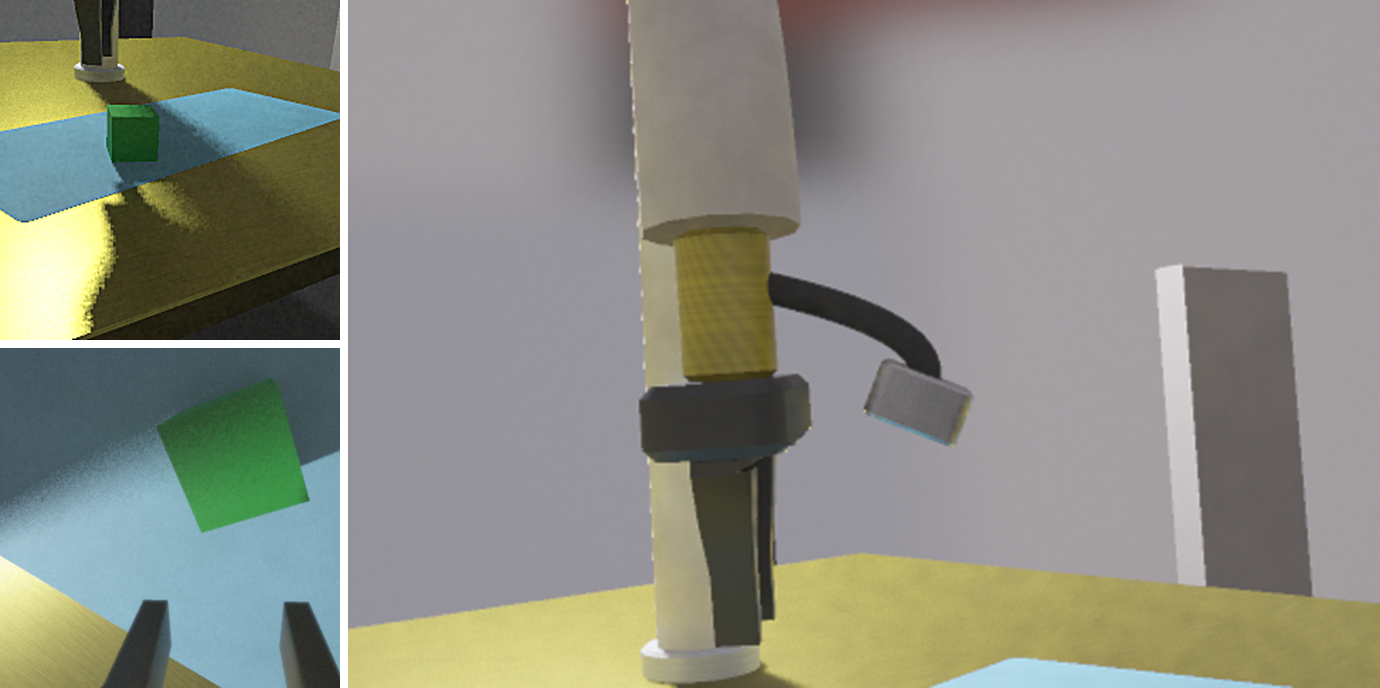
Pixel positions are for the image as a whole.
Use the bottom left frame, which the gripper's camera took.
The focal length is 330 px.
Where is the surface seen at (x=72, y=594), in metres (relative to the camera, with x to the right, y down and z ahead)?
(-0.064, 0.052, 0.240)

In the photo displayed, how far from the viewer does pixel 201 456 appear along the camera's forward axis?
0.13 m

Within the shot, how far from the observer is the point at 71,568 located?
0.756 feet

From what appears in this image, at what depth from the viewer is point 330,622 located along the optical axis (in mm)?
206

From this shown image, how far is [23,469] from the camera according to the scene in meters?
0.21

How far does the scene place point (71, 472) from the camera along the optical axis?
0.661 feet

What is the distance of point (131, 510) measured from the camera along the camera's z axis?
0.20 m

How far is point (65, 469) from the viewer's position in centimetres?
20.1

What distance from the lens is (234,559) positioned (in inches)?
7.95

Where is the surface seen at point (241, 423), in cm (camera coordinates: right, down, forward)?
(2.7, -3.6, 12.3)

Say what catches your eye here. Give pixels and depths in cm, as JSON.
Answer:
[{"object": "block", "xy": [235, 456], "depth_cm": 12.8}]
